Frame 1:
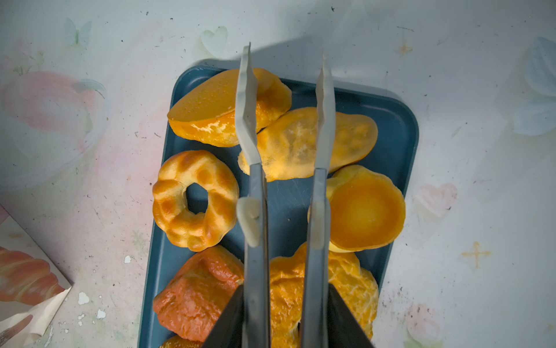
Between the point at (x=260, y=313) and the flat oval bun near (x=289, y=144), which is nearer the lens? point at (x=260, y=313)
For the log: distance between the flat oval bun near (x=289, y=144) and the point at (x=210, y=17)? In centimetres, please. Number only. 17.9
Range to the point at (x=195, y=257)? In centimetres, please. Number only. 22.3
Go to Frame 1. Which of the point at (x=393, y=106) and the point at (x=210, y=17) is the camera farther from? point at (x=210, y=17)
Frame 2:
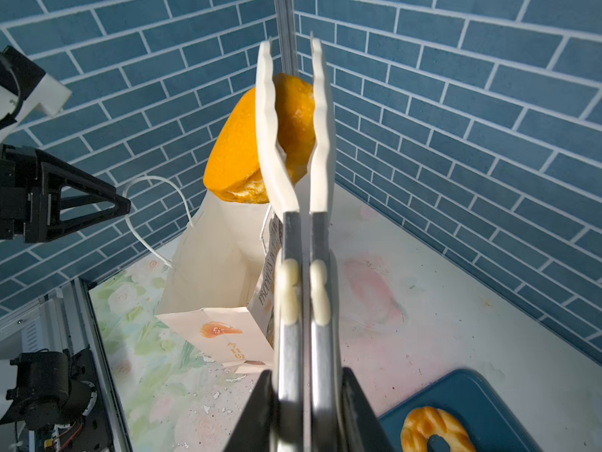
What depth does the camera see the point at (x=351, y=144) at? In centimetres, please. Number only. 71.3
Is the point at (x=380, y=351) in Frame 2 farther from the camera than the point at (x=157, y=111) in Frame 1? yes
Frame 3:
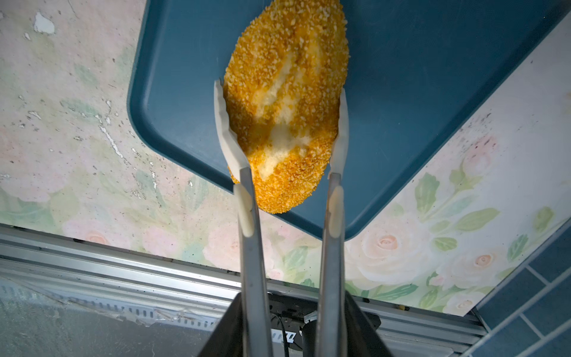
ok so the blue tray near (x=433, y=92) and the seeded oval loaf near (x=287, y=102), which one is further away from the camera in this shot blue tray
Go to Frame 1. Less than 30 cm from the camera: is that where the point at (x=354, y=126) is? yes
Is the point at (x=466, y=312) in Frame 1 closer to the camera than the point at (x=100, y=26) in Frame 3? no
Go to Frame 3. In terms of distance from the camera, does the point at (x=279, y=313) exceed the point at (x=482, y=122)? yes
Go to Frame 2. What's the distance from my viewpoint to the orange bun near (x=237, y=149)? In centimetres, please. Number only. 16.5
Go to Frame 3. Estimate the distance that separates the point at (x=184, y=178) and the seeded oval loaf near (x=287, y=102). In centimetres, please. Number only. 15.9
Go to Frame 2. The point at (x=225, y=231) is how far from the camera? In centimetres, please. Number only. 45.9
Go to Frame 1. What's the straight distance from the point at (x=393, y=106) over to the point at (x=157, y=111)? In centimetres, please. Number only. 27.0
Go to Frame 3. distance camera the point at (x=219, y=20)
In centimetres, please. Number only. 15.8
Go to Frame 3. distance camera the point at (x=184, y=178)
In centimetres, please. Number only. 22.4
